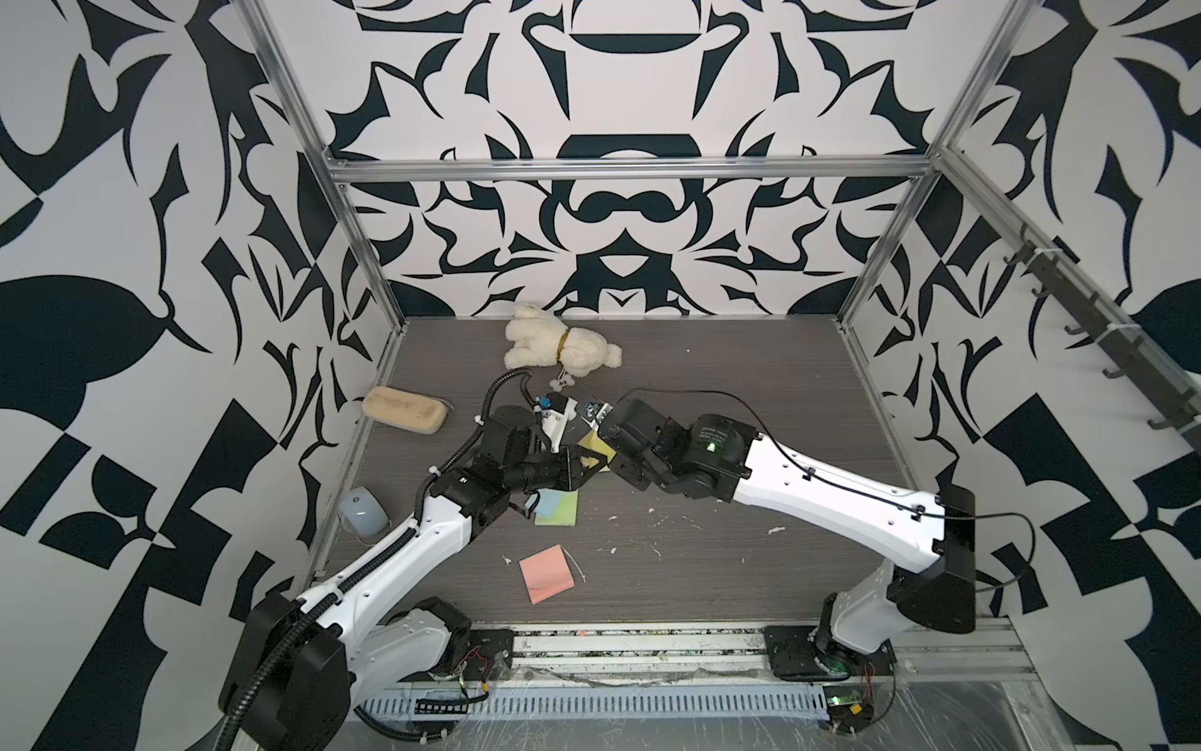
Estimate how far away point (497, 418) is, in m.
0.621
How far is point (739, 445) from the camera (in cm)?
49.1
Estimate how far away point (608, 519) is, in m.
0.892
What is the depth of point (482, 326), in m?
1.220
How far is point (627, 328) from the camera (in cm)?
121.8
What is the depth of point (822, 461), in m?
0.476
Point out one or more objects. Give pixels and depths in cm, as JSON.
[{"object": "cream plush teddy bear", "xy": [535, 336], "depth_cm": 105.3}, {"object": "beige oval sponge", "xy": [420, 412], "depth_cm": 99.0}]
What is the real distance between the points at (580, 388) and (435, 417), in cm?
31.8
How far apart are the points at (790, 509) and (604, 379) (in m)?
0.682
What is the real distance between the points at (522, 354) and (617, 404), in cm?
57.5
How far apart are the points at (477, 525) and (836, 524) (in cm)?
39.8
